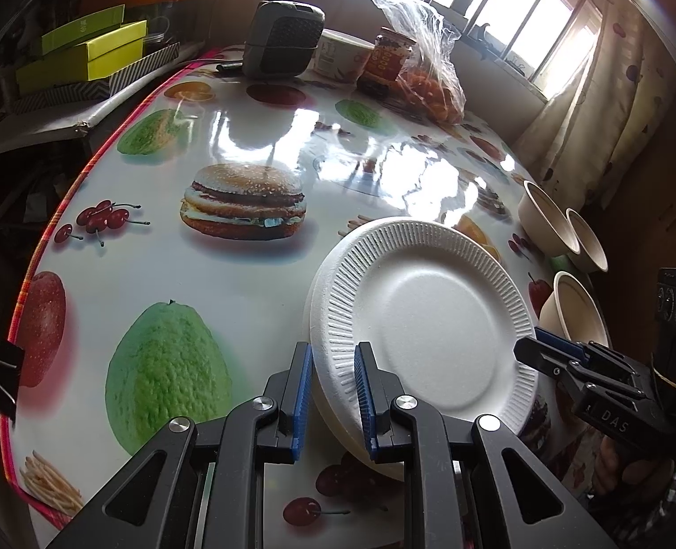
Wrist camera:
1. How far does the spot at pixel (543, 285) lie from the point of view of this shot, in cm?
The spot at pixel (543, 285) sits about 28 centimeters away.
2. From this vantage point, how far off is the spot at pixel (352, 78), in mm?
The depth is 412 millimeters.
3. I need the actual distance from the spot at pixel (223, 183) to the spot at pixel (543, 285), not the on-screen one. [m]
They're about 0.37 meters apart.
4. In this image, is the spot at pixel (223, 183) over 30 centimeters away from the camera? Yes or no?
no
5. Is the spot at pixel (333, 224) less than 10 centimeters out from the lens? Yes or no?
no
